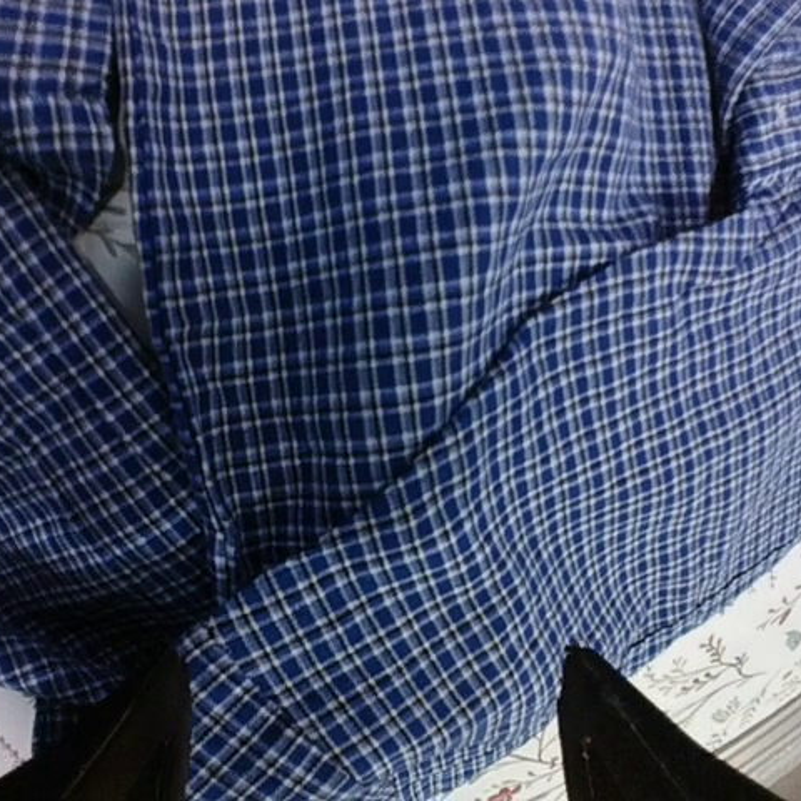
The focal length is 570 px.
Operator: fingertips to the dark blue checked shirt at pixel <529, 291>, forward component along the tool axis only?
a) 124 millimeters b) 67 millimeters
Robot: b
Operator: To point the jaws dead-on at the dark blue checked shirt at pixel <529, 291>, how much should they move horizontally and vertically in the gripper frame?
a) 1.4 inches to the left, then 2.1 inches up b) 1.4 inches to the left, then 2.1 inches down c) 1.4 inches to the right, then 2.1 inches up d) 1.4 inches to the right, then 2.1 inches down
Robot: c
